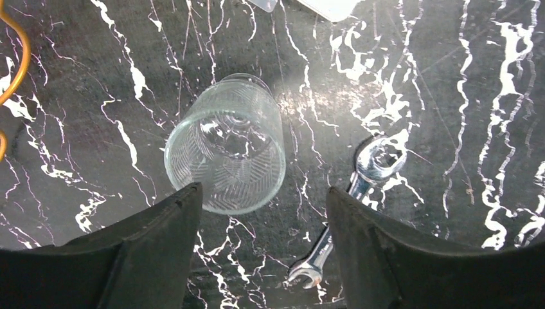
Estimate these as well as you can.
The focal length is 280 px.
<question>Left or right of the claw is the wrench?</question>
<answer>Right</answer>
